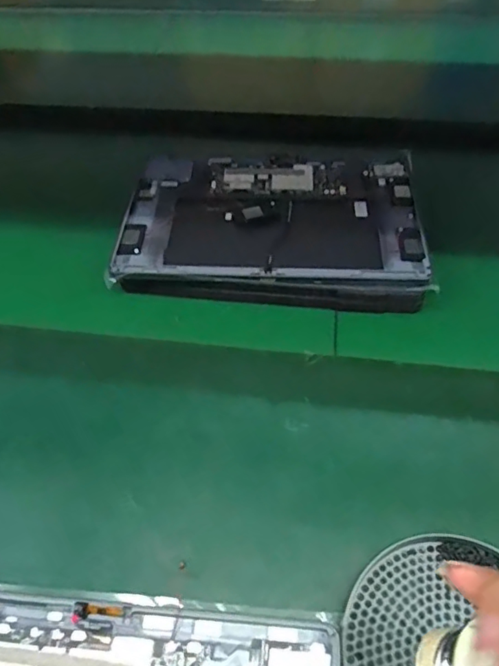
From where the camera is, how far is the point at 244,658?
0.25 metres

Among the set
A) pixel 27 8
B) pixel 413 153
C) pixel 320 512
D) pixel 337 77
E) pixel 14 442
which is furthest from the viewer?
pixel 27 8

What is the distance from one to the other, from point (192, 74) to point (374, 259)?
46.1 cm

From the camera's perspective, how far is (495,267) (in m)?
0.44

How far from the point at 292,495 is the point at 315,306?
0.15 meters

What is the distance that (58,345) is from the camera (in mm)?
392

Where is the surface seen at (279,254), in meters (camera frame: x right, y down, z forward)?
(0.024, -0.064, 0.431)

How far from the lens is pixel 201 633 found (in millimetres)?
257

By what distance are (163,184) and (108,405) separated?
8.99 inches

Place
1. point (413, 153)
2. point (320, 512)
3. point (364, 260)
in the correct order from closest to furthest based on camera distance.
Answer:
point (320, 512) < point (364, 260) < point (413, 153)

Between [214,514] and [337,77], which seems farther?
[337,77]

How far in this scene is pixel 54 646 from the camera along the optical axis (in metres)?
0.26

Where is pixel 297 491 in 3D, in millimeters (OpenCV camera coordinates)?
(30, 99, 328)

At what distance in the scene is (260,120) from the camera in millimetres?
586

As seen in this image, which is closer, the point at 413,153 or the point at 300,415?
the point at 300,415

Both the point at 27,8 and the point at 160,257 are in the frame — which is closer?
the point at 160,257

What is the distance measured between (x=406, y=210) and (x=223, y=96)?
389mm

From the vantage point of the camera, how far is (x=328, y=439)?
1.125ft

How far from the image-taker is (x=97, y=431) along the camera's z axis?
0.35m

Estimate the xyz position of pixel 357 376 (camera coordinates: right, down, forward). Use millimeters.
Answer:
(75, 30, 365)

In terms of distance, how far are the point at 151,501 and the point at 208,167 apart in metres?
0.31

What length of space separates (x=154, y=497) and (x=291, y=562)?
0.301 ft

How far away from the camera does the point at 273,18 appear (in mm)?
784
